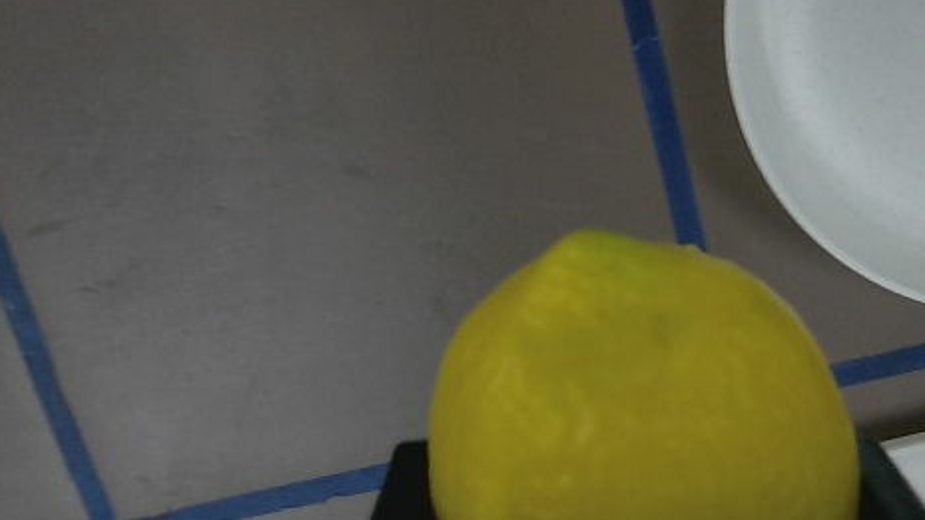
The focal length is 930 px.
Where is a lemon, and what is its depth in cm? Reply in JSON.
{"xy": [644, 459], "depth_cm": 12.4}
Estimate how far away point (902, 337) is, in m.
0.341
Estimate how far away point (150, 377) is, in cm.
33.6
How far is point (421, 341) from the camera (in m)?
0.336
